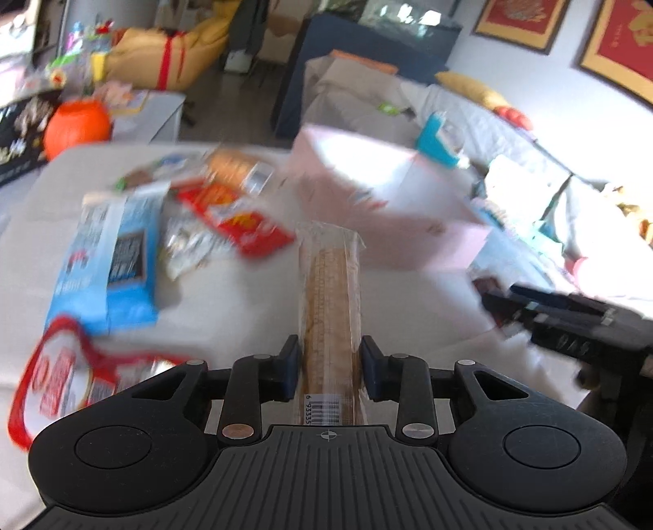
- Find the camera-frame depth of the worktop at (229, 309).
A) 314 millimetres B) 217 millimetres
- B
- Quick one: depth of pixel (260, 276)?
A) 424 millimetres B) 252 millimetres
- B
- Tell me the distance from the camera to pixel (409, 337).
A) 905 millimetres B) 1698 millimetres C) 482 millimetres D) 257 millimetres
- D
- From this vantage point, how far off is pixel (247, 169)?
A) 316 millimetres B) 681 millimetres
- A
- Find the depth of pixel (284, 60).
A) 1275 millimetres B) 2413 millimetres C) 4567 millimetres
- B
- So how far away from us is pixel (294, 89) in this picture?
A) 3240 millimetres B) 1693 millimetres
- B
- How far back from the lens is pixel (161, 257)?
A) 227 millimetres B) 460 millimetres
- A
